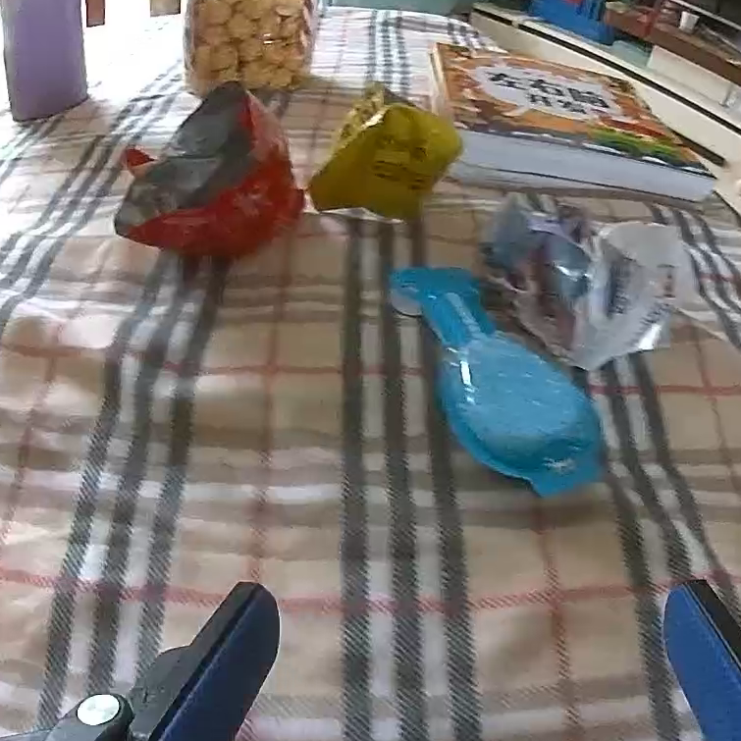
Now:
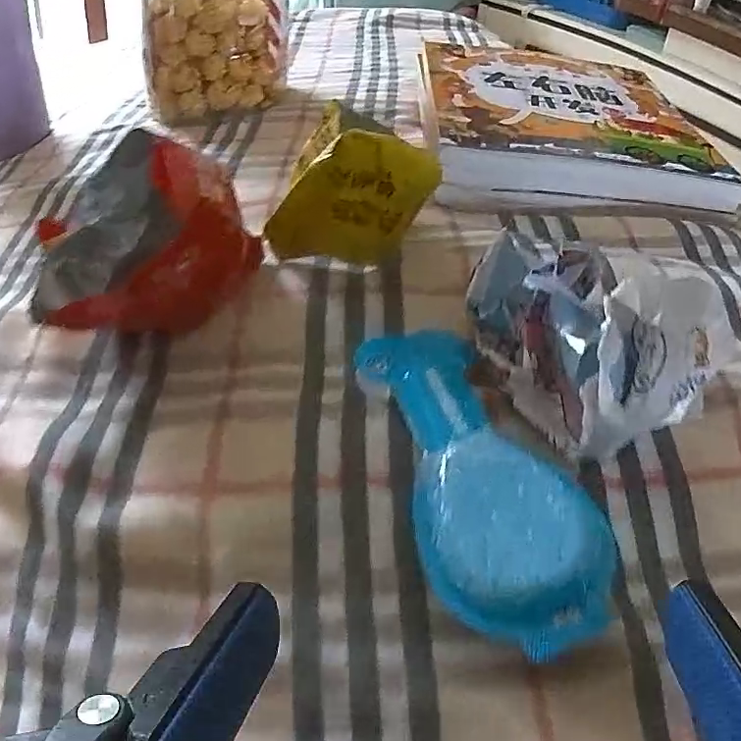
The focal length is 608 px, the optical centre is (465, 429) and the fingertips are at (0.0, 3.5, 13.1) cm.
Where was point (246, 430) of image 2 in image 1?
[300, 330]
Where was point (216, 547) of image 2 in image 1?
[277, 415]
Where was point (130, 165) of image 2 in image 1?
[209, 113]
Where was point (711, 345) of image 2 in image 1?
[676, 283]
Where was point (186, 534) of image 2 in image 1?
[252, 403]
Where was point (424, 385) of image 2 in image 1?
[447, 303]
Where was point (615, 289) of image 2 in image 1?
[602, 232]
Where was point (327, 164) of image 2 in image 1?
[375, 129]
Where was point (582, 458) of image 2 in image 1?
[573, 365]
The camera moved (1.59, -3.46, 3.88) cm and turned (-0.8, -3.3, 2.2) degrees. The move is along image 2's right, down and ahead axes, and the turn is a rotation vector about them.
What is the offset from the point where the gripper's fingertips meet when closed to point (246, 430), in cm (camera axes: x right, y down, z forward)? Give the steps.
Match in image 1: (300, 330)
Lens distortion: small
Without the rotation = (300, 330) rotated by (0.8, 3.3, -2.2) degrees = (333, 328)
Shift in y = 328 − 430 = -102 px
Pixels from centre = 328 − 429 = -101 px
Depth = (focal length × move down − pixels from centre × move ahead) ÷ shift = (608 × (-3.46) − (-101) × 3.88) ÷ (-102) = (-2103.68 − (-391.88)) ÷ (-102) = -1711.8 ÷ (-102) = 16.8 cm
Right of the camera ≈ -6.3 cm
Down from the camera ≈ 0.0 cm
From the fingertips = (right, down, depth) − fingertips = (-6.3, 0.0, 16.8) − (0.0, 3.5, 13.1) = (-6.3, -3.5, 3.7) cm
Between the fingers? no
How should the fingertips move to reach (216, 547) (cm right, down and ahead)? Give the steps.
Match in image 1: (277, 415)
Lens distortion: noticeable, but triangulation still works here
Without the rotation = (277, 415) rotated by (0.8, 3.3, -2.2) degrees = (314, 413)
Shift in y = 413 − 547 = -134 px
Pixels from centre = 413 − 429 = -16 px
Depth = (focal length × move down − pixels from centre × move ahead) ÷ shift = (608 × (-3.46) − (-16) × 3.88) ÷ (-134) = (-2103.68 − (-62.08)) ÷ (-134) = -2041.6 ÷ (-134) = 15.2 cm
Right of the camera ≈ -6.7 cm
Down from the camera ≈ 3.2 cm
From the fingertips = (right, down, depth) − fingertips = (-6.7, 3.2, 15.2) − (0.0, 3.5, 13.1) = (-6.7, -0.3, 2.1) cm
Between the fingers? no
